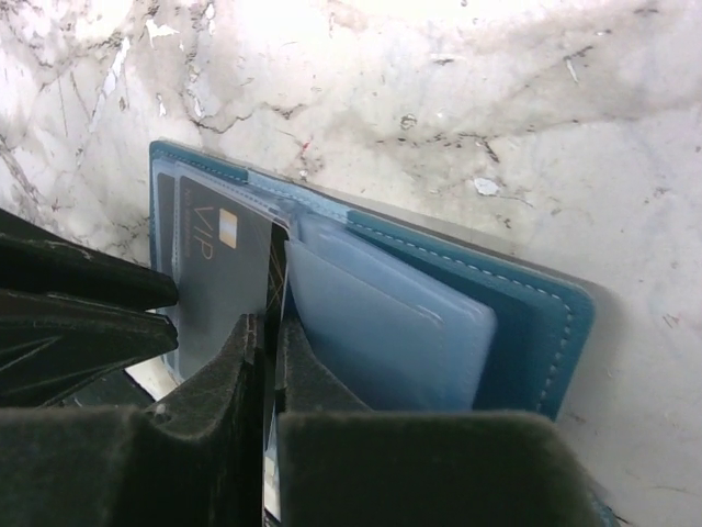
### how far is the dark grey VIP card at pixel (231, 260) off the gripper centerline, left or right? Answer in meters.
0.013 meters to the left

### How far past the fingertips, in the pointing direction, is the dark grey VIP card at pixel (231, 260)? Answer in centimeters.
1.7 centimeters

